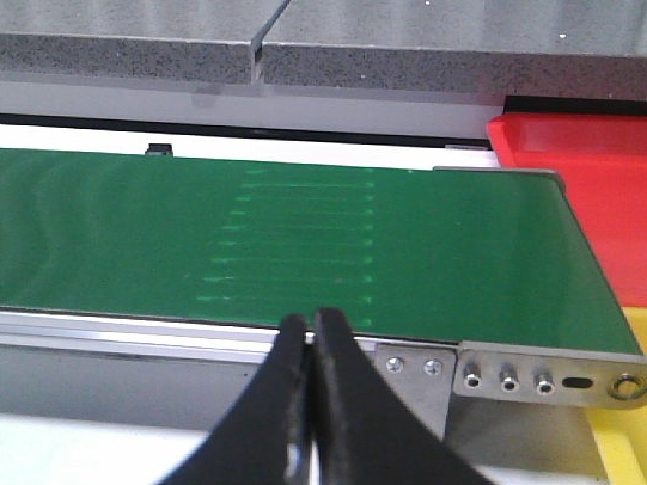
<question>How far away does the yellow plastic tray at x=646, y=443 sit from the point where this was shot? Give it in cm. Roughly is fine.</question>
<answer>29 cm.</answer>
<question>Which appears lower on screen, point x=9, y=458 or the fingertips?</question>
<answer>Point x=9, y=458.</answer>
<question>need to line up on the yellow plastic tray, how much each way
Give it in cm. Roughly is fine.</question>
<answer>Right by 16 cm, then down by 14 cm.</answer>
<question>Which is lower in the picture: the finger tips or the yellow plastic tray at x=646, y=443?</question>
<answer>The yellow plastic tray at x=646, y=443.</answer>
